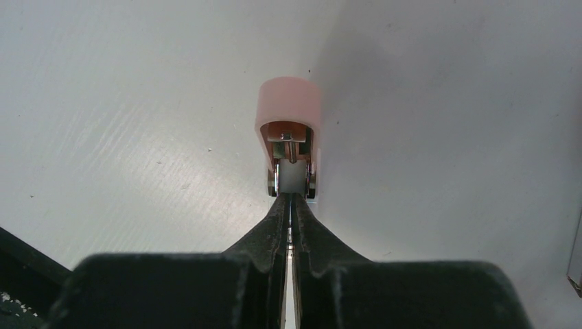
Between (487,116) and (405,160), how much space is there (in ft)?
0.155

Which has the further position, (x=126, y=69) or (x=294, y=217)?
(x=126, y=69)

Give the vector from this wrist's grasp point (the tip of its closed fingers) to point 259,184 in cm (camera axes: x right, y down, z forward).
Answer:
(-1.8, -0.6, 2.0)

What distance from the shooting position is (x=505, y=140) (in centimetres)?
15.5

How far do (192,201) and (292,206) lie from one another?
0.260 feet

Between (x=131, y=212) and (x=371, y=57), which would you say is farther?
(x=131, y=212)

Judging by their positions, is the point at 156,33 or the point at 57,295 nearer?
the point at 156,33

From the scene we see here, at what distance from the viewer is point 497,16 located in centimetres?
14.4

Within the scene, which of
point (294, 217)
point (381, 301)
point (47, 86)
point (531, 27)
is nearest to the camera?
point (381, 301)

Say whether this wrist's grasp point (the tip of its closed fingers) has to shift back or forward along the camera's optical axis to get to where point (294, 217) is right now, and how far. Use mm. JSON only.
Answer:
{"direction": "back", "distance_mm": 41}

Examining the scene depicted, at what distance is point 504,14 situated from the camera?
5.64 inches

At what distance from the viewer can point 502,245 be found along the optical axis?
0.547 feet

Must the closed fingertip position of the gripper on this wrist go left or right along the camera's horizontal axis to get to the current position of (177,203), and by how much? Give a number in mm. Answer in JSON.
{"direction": "left", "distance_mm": 67}

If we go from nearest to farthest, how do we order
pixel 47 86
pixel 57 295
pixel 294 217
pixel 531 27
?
1. pixel 294 217
2. pixel 531 27
3. pixel 47 86
4. pixel 57 295

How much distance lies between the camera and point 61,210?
18.1 centimetres

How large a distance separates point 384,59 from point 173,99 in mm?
115

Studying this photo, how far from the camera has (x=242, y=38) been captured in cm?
15.4

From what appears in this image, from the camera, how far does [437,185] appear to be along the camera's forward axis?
0.532ft

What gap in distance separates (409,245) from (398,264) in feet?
0.495

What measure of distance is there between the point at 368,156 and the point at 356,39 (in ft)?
0.201

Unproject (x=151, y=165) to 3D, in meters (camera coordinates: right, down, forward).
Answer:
(-0.083, 0.000, 0.171)

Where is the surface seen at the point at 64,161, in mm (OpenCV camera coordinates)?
(-136, -2, 174)

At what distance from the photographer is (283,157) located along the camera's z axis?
0.135 m

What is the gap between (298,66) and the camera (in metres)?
0.155

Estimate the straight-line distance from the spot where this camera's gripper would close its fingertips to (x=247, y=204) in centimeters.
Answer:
3.4

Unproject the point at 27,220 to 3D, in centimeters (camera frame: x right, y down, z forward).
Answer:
(-16.8, 3.5, 18.4)

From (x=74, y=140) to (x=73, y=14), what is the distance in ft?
0.225
